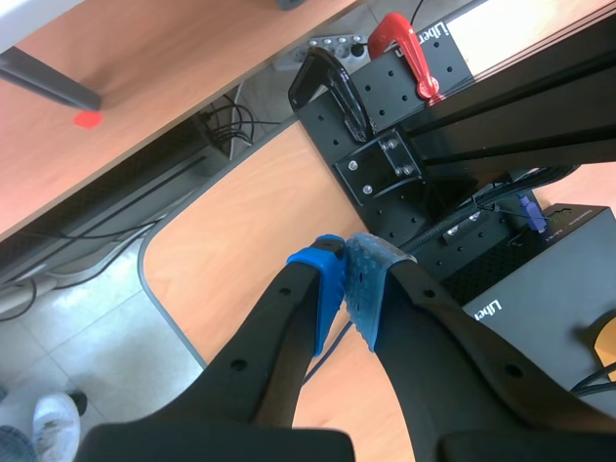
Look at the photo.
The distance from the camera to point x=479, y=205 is 34 cm.
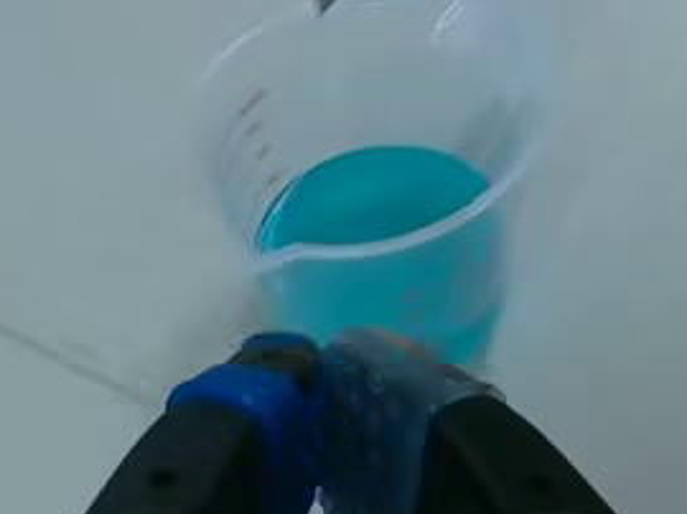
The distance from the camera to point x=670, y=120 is 35 cm.
